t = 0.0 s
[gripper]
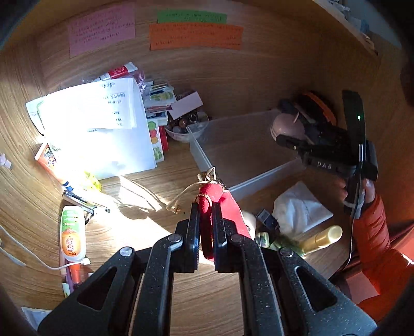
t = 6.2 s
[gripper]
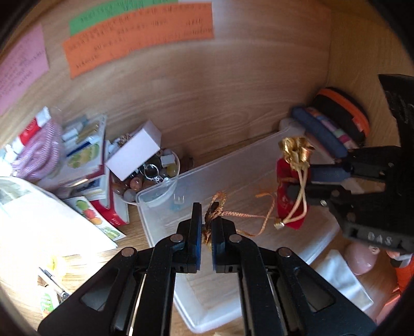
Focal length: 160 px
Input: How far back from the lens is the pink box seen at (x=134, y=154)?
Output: Approximately 17.3 centimetres
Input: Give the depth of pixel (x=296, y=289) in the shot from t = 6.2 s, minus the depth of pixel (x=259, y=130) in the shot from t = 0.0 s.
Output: -32.9 centimetres
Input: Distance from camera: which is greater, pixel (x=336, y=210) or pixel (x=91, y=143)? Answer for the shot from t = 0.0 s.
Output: Pixel (x=336, y=210)
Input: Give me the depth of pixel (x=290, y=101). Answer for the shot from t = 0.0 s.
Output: Approximately 41.9 centimetres
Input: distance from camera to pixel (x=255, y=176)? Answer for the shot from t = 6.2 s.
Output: Approximately 23.6 centimetres
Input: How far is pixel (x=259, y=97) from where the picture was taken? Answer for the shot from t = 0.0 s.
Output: Approximately 39.9 centimetres
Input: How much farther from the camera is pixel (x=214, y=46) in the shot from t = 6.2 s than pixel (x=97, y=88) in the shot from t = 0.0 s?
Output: 4.4 centimetres
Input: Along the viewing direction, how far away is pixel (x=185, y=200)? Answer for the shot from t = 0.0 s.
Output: Approximately 26.4 centimetres
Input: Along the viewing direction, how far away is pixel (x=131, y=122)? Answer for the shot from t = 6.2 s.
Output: Approximately 21.0 centimetres
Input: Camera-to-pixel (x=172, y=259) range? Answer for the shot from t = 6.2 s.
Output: Approximately 7.0 centimetres
